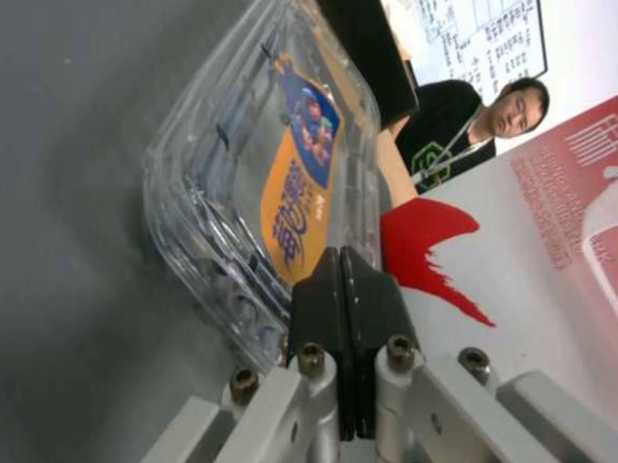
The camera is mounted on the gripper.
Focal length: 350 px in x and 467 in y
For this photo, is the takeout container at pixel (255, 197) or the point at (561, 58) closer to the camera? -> The takeout container at pixel (255, 197) is in front.
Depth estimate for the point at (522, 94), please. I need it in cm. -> 159.5 centimetres, roughly.
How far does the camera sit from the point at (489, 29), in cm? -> That's 239.3 centimetres.
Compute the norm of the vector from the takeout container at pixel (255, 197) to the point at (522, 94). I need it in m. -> Roughly 1.821 metres in a straight line.
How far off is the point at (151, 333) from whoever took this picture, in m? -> About 0.108 metres.
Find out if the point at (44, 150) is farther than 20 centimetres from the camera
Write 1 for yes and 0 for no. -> 0
